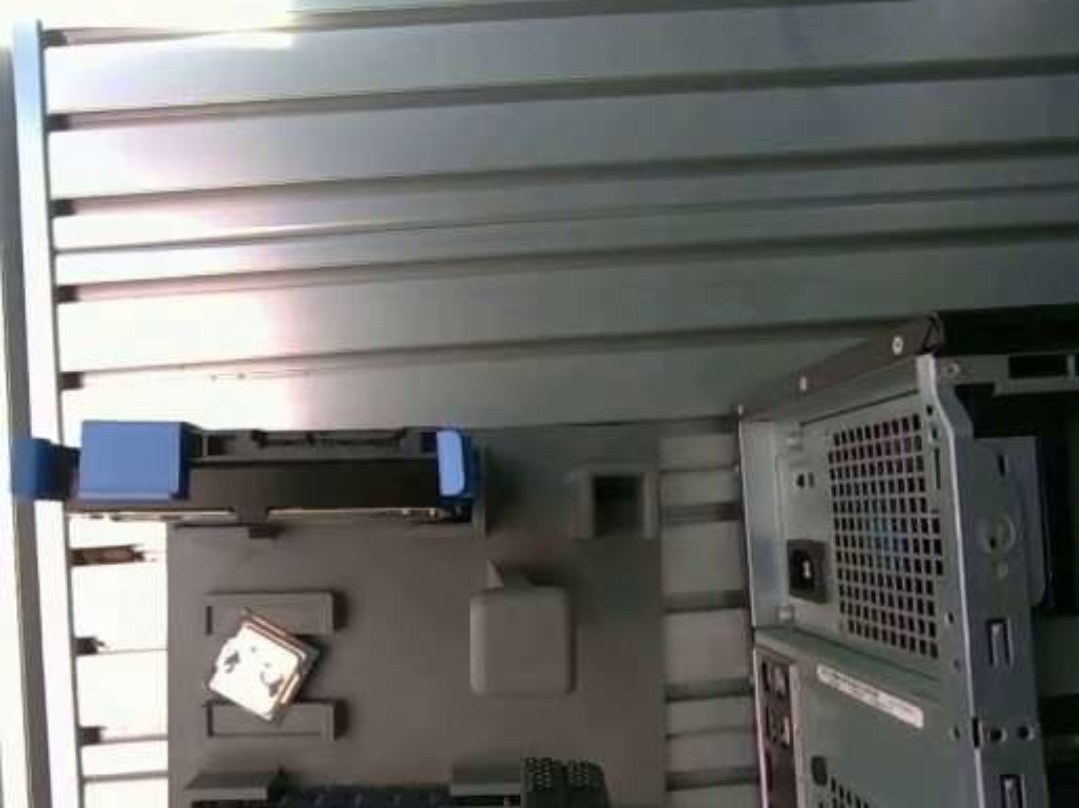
* **the small silver chip aperture needed (mm):** 35
* **camera-to-small silver chip distance (mm):** 350
